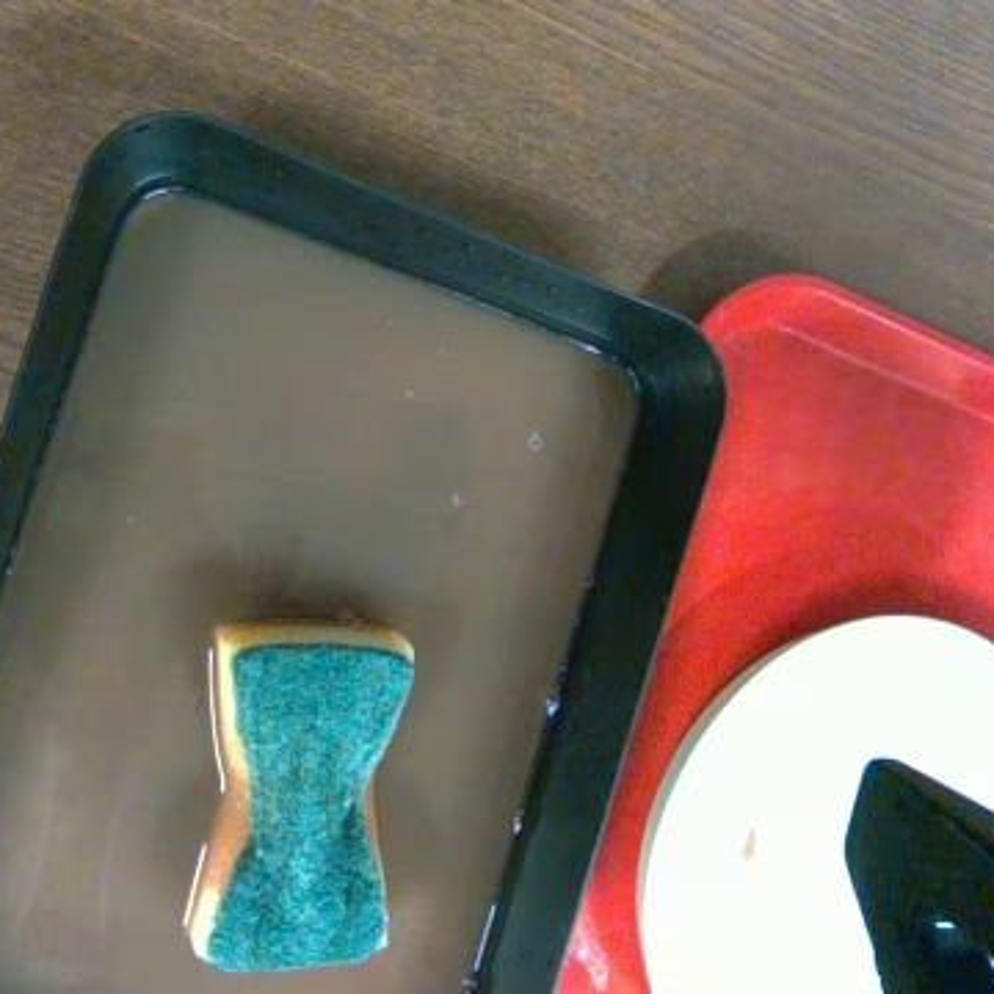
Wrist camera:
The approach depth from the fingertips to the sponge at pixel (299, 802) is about 11.1 cm.
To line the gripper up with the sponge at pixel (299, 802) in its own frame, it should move 3.1 cm to the left and 10.9 cm down.
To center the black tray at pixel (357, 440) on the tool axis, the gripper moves 1.8 cm to the left and 3.2 cm down.
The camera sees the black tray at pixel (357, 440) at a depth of 27.3 cm.
